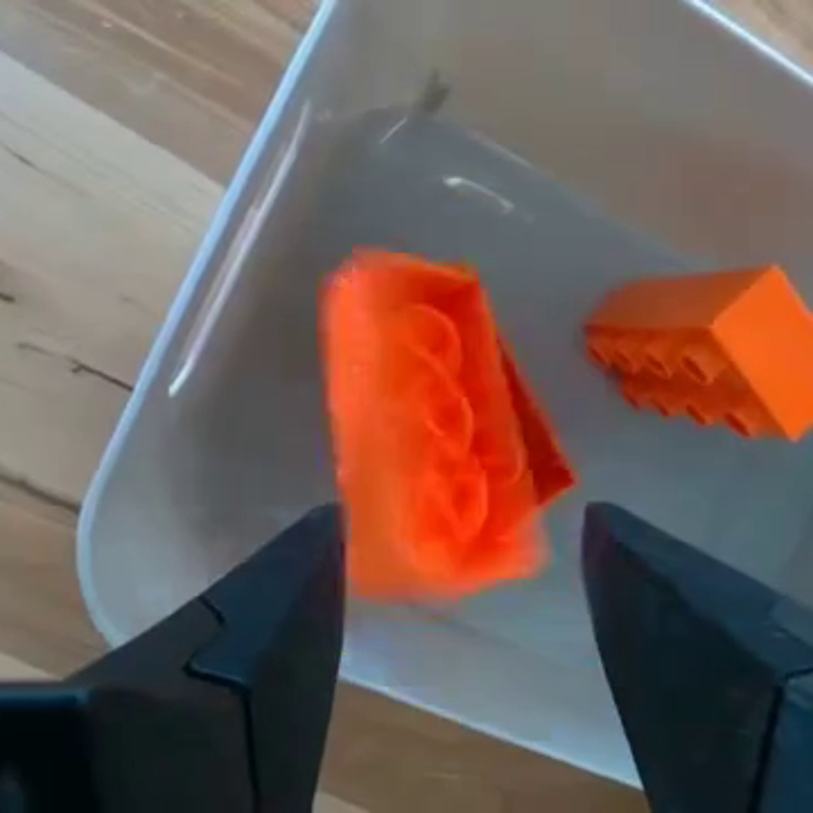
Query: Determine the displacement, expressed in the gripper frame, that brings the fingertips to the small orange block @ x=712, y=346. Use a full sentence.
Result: In the end effector's own frame, reaching the small orange block @ x=712, y=346 takes a move of 5.1 cm to the right, 1.6 cm up and 4.6 cm forward.
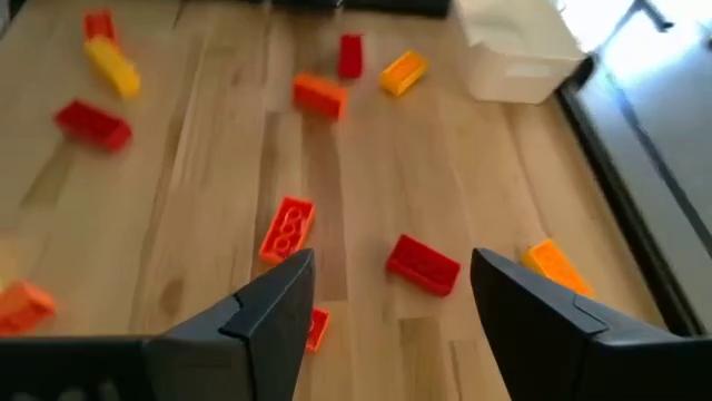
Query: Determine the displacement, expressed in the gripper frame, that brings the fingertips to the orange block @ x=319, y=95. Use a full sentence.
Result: In the end effector's own frame, reaching the orange block @ x=319, y=95 takes a move of 6.2 cm to the left, 2.4 cm up and 34.5 cm forward.
